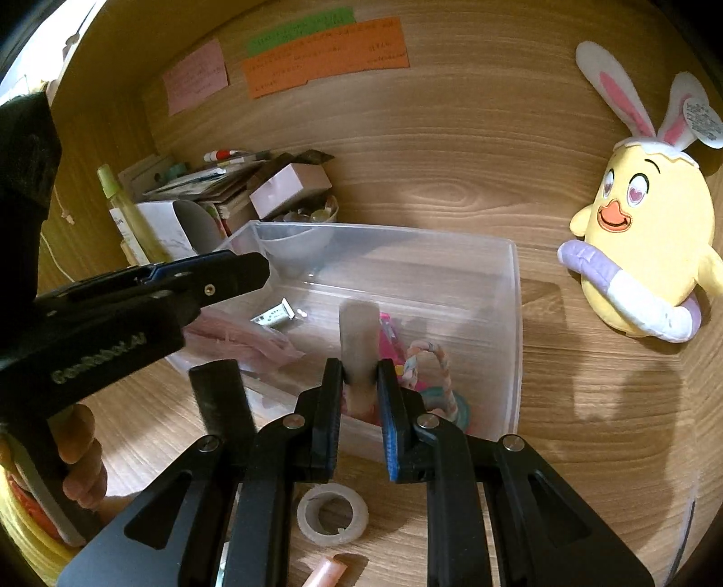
depth from camera for the spot at (290, 299)
No need to be exact. Don't use digits. Answer: Two hundred ninety-one millimetres
depth from camera for the spot at (543, 159)
No need to be exact. Don't use digits. Answer: Two hundred twenty millimetres
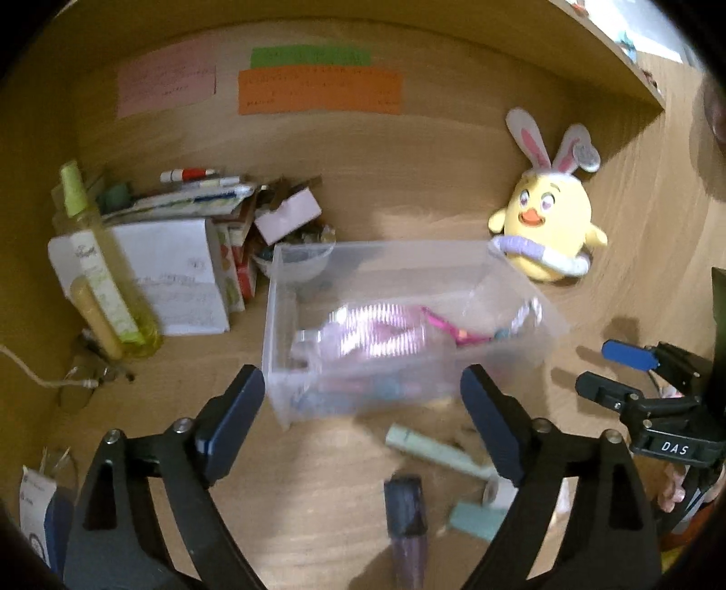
depth from camera for the spot at (232, 261)
No need to be exact. Don't use digits. Answer: Two hundred seventy-one millimetres
depth from camera for the spot at (488, 148)
No need to be exact. Don't use digits. Answer: Three hundred sixty-seven millimetres
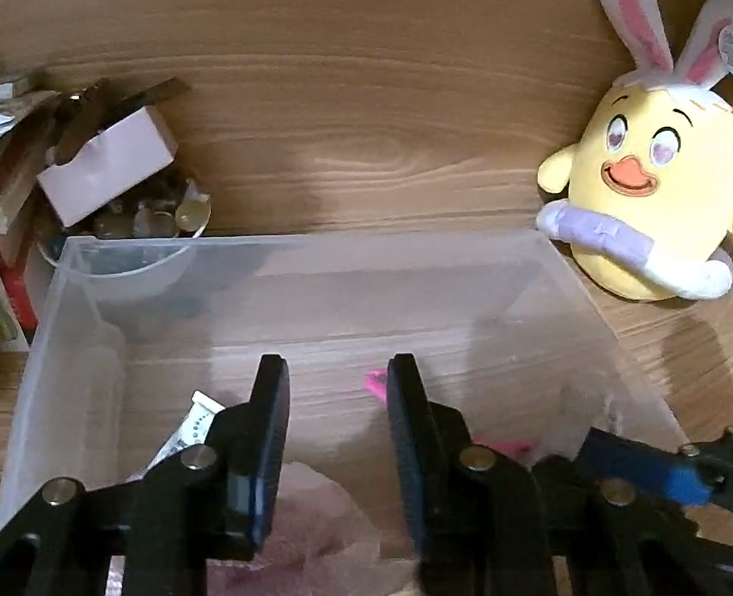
depth from camera for the spot at (619, 483)
No need to be exact. Don't use digits. Answer: Seventy-two millimetres
depth from camera for the spot at (248, 141)
No need to be exact. Don't use digits. Answer: Two hundred ninety-five millimetres
